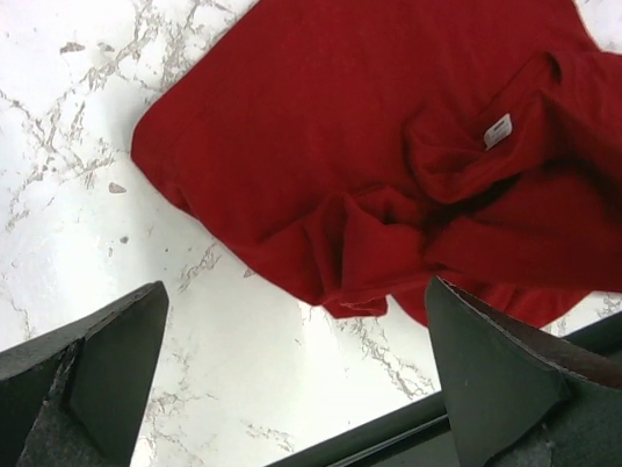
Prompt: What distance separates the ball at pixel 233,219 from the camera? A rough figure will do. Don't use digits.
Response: not in the image

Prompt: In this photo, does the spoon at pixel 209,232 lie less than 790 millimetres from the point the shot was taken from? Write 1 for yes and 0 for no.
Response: can't see any spoon

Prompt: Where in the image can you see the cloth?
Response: 362,129

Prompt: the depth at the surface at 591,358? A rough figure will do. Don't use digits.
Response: eighty-six millimetres

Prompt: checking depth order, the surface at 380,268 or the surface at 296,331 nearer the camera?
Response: the surface at 380,268

